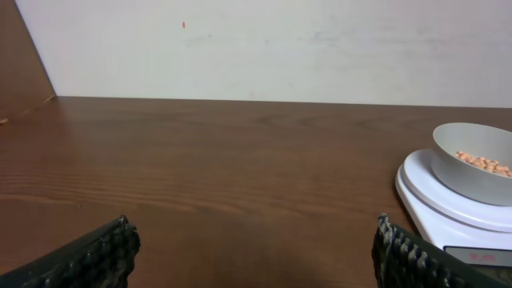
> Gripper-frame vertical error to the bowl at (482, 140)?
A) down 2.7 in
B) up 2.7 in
A
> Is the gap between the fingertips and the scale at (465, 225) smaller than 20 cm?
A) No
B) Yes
A
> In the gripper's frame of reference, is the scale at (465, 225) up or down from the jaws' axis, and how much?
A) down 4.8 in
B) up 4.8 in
A
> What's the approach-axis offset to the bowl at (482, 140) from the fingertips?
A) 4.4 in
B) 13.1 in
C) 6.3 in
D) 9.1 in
D
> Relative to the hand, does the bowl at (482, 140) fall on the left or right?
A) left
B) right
B
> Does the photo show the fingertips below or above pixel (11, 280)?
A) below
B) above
B
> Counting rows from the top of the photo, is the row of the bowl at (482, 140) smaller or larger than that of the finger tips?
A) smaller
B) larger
A
